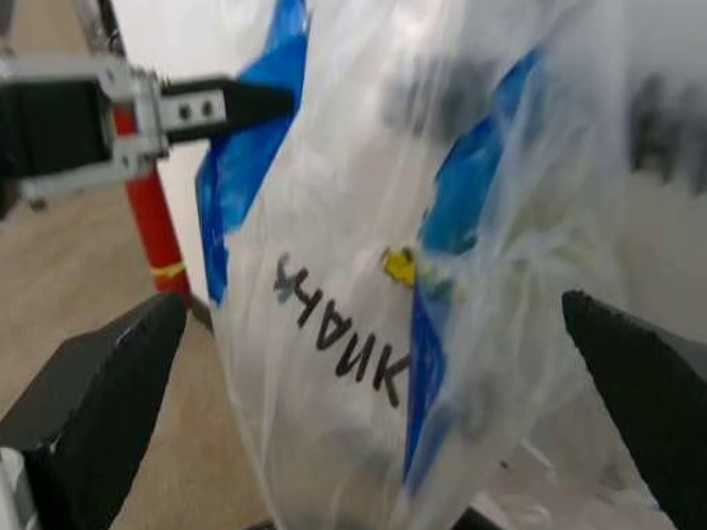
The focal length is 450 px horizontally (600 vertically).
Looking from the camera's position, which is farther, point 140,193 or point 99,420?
point 140,193

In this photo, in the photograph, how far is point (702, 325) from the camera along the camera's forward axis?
301mm

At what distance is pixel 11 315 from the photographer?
117.1cm

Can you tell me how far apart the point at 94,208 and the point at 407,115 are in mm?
1620

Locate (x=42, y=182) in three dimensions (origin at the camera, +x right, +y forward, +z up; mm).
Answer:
(-118, 164, 24)

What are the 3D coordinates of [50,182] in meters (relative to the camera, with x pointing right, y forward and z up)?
(-0.115, 0.166, 0.024)

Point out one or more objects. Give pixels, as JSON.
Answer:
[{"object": "bag", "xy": [441, 236]}]

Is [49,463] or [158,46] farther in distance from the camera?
[158,46]

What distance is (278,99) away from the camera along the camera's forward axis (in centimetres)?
22.0

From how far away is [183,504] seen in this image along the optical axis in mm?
692

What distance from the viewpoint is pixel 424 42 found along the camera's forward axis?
1.123ft

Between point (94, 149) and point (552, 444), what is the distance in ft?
1.184

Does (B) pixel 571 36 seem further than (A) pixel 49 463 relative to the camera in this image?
Yes

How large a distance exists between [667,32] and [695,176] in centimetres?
6.3

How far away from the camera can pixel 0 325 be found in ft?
3.739

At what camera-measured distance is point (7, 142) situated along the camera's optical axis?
0.157 m

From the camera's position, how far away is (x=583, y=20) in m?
0.291

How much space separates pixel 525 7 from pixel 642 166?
10.4 cm
